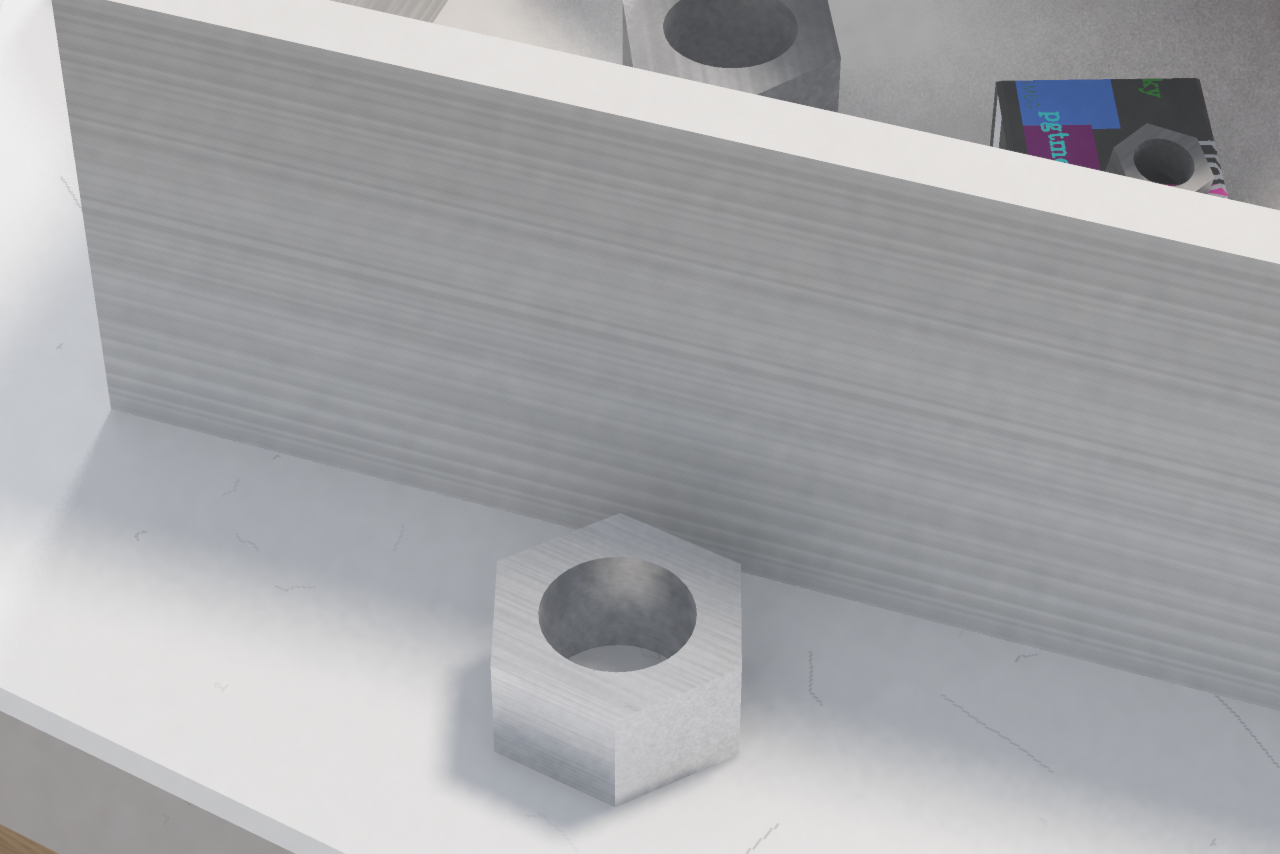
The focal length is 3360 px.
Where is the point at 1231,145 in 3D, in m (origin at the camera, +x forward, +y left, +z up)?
(0.529, -0.093, 0.044)

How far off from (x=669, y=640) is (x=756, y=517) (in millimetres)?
21

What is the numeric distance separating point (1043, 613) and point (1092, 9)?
0.143 m

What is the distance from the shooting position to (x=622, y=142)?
0.420m

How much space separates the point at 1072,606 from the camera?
1.465 feet

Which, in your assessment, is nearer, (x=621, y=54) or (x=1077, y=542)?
(x=1077, y=542)

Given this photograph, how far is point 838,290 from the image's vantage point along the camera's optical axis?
424mm

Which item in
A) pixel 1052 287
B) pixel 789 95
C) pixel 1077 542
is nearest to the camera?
pixel 1052 287

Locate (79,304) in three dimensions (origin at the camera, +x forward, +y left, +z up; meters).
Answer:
(0.505, 0.084, 0.018)

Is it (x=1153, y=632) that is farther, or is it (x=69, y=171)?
(x=69, y=171)

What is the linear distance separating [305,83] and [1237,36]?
0.184 m

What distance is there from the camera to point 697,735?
433 millimetres

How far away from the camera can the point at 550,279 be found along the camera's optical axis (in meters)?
0.440

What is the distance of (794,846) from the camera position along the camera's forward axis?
42.9cm

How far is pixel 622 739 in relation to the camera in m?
0.425

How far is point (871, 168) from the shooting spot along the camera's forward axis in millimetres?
410

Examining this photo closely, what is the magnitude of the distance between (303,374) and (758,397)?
68 millimetres

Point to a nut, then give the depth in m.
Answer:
(610, 605), 0.449 m
